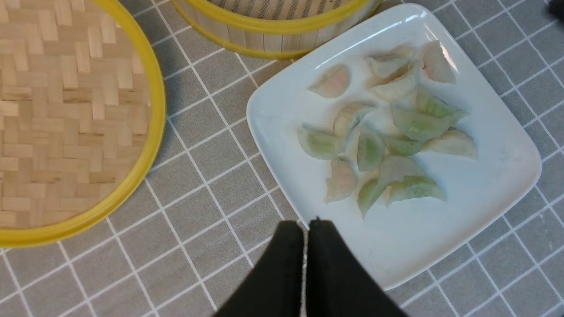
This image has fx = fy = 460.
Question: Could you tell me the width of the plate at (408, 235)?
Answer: 24.1 cm wide.

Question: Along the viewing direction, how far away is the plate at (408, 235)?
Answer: Maybe 44.7 cm.

